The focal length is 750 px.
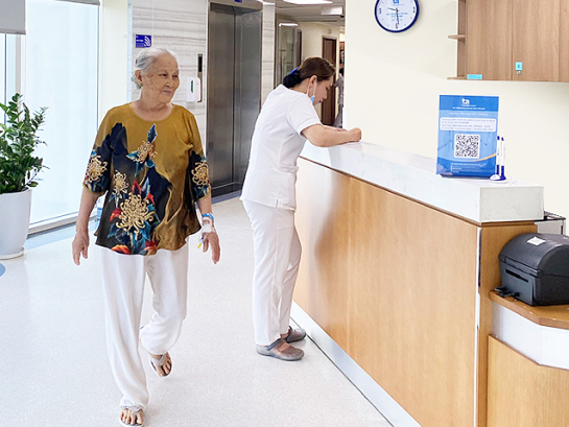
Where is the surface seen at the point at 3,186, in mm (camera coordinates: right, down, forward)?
(-2472, -239, 6516)

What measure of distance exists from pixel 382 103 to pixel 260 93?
4.28 metres

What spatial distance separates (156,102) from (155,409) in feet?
4.94

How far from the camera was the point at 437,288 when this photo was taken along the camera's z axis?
305 centimetres

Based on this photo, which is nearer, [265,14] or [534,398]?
[534,398]

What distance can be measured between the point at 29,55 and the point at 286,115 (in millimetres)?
4653

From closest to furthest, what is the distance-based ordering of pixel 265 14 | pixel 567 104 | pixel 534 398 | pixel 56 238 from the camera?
pixel 534 398, pixel 567 104, pixel 56 238, pixel 265 14

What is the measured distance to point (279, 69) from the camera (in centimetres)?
1555

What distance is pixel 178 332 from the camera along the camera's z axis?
3.71 meters

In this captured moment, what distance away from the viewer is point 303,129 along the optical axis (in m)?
4.00

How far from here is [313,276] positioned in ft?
15.4

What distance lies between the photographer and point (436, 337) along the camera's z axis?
10.0 feet

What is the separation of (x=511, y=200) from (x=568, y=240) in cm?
25

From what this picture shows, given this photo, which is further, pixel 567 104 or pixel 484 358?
pixel 567 104

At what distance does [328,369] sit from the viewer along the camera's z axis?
168 inches

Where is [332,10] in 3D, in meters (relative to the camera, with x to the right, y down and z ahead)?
(0.91, -3.83, 14.16)

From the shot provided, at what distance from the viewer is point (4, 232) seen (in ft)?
21.4

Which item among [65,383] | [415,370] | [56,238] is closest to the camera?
[415,370]

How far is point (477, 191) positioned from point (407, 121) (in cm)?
457

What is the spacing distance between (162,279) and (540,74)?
12.2 feet

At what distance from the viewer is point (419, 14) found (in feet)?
22.8

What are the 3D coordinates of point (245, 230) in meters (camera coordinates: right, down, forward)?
(-0.43, 0.19, 8.27)

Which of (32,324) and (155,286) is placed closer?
(155,286)
